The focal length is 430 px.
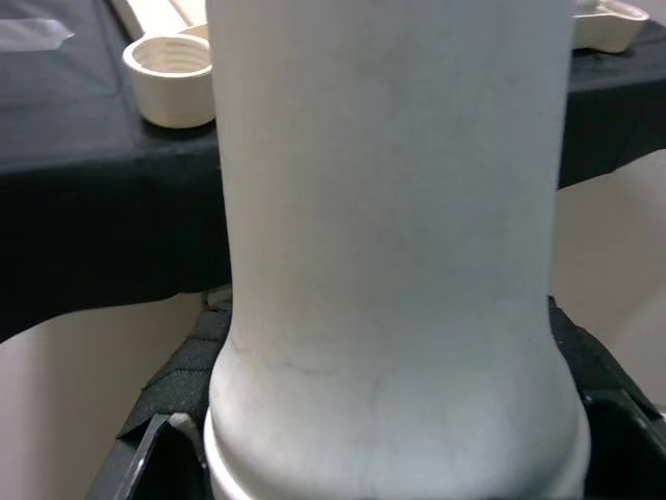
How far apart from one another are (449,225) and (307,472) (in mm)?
37

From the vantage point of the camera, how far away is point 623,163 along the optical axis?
0.485 metres

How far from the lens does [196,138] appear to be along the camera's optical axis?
0.934ft

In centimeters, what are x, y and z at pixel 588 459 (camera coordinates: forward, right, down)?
(6.3, 3.8, 3.2)

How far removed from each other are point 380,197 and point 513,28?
0.028 metres

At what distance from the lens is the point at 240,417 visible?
5.9 centimetres

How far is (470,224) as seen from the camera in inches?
2.32

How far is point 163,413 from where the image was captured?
6.1cm

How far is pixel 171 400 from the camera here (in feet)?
0.206

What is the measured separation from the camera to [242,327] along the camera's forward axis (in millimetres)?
63

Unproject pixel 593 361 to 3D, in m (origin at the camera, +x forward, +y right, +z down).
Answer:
(0.067, 0.041, 0.018)

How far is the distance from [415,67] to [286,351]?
0.041m

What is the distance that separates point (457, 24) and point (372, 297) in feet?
0.119

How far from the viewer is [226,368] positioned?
0.212 feet

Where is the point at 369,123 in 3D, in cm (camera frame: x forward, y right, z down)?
(5.5, 0.4, -1.6)

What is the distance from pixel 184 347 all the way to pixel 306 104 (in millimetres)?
46

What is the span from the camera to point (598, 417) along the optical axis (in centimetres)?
6.1

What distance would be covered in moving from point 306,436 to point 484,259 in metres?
0.035
